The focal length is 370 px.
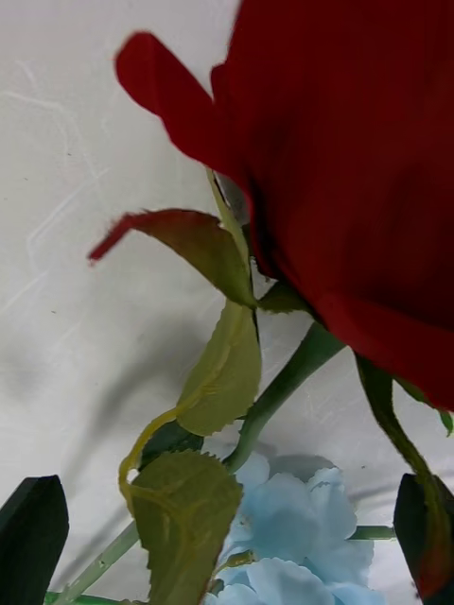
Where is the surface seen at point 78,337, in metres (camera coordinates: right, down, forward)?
(-0.041, 0.010, 0.107)

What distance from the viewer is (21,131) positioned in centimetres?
7.7

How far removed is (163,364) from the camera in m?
0.116

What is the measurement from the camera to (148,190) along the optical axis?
87mm

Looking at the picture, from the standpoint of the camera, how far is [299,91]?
71 millimetres

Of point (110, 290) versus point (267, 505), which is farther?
point (267, 505)

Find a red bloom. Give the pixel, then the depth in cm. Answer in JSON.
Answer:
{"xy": [359, 189], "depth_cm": 7.9}

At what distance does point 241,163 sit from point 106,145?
30 millimetres

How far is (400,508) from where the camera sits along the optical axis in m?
0.093

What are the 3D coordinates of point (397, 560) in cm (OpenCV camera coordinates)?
(10.5, 15.3, 21.9)

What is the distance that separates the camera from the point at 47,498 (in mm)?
93

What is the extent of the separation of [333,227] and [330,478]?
0.395ft

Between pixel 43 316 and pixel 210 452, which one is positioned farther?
pixel 210 452

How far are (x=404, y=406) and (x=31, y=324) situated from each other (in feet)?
0.439

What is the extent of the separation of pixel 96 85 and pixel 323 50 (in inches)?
1.82

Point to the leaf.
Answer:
(184, 520)

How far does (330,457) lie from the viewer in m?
0.154

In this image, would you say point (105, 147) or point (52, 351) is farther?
point (52, 351)

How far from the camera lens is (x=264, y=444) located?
0.472 ft

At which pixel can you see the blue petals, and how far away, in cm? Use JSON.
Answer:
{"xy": [284, 529], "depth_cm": 13.8}
